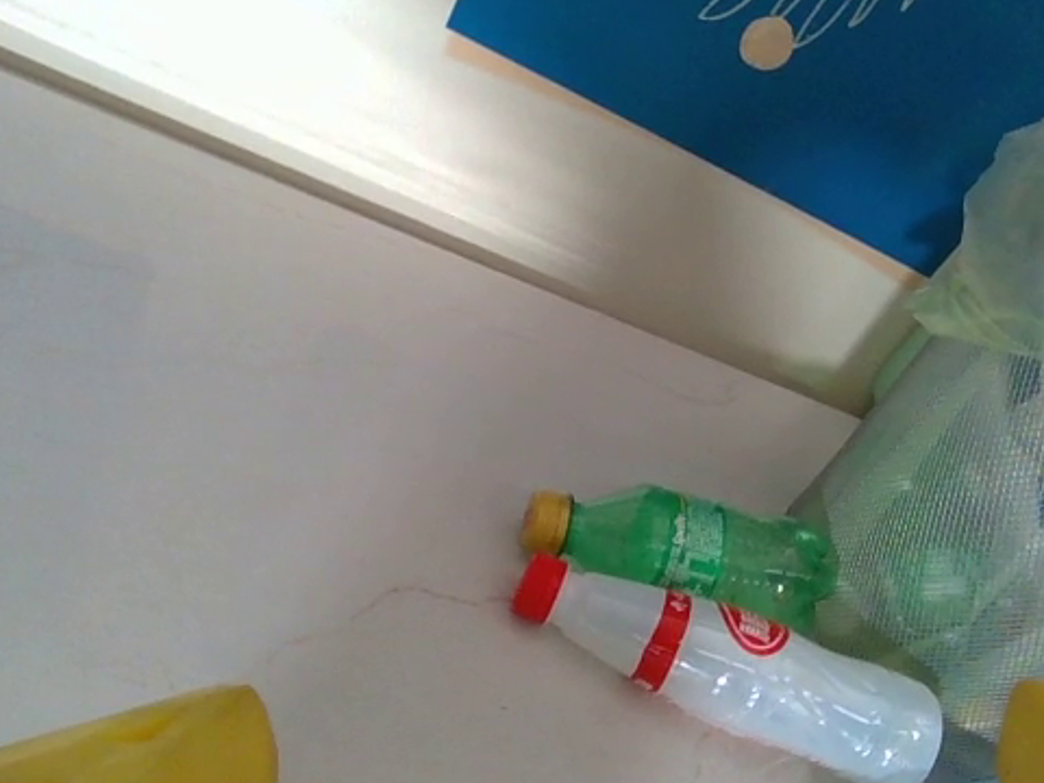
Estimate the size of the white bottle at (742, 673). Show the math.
Actual size ≈ 20.3 cm
Opposite edges: (522, 583), (937, 753)
Size in pixels = √((937 − 522)² + (753 − 583)²) = 448 px
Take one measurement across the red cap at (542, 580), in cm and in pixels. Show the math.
Actual size ≈ 3.0 cm
Opposite edges: (526, 619), (553, 557)
Size in pixels = √((553 − 526)² + (619 − 557)²) = 68 px
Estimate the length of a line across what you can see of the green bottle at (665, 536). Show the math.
Actual size ≈ 16.6 cm
Opposite edges: (533, 498), (834, 586)
Size in pixels = √((834 − 533)² + (586 − 498)²) = 314 px
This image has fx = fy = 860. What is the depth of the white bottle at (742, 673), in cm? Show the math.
Depth = focal length × actual size ÷ size in pixels = 860 × 20.3 ÷ 448 = 39.0 cm
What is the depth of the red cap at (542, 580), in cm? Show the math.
Depth = focal length × actual size ÷ size in pixels = 860 × 3.0 ÷ 68 = 37.9 cm
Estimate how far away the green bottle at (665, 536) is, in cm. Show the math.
Depth = focal length × actual size ÷ size in pixels = 860 × 16.6 ÷ 314 = 45.5 cm
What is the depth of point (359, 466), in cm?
41.1
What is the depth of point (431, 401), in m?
0.472
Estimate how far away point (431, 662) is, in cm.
35.3
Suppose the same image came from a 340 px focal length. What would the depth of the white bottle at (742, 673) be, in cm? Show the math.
Depth = focal length × actual size ÷ size in pixels = 340 × 20.3 ÷ 448 = 15.4 cm
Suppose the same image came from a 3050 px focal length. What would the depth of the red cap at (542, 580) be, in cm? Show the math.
Depth = focal length × actual size ÷ size in pixels = 3050 × 3.0 ÷ 68 = 134.6 cm
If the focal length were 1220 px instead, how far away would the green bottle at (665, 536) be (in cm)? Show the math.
Depth = focal length × actual size ÷ size in pixels = 1220 × 16.6 ÷ 314 = 64.5 cm
